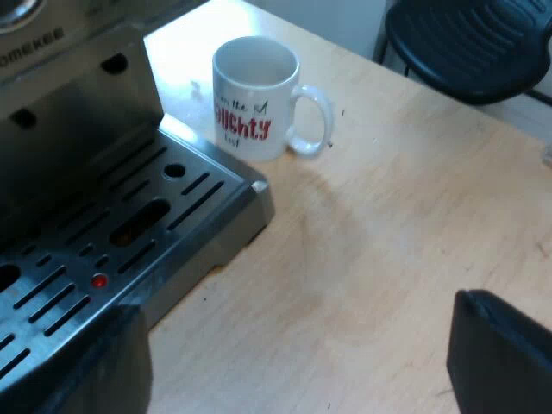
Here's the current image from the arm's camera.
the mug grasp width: 0.103 meters
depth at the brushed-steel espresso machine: 0.403 meters
